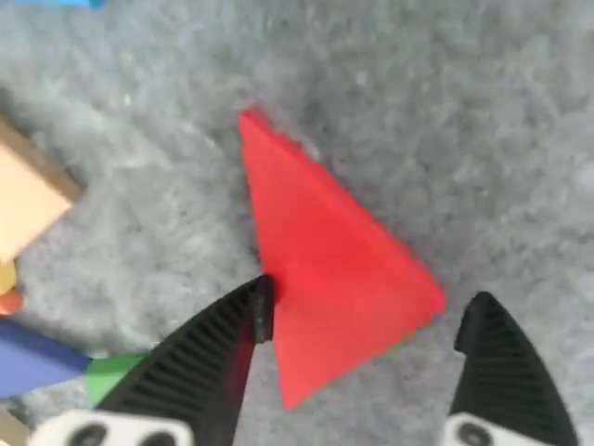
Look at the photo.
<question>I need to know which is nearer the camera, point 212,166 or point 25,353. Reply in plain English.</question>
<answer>Point 212,166, it seems.</answer>
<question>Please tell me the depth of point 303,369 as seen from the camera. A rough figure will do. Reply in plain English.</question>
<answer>The depth is 133 millimetres.</answer>
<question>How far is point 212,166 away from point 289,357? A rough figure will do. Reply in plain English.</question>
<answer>They're about 64 millimetres apart.</answer>
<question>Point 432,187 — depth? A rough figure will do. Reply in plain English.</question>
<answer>Looks like 110 millimetres.</answer>
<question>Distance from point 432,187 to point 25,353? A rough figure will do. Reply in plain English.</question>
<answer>I'd say 137 millimetres.</answer>
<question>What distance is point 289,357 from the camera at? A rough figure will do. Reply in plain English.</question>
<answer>The camera is 132 millimetres from point 289,357.</answer>
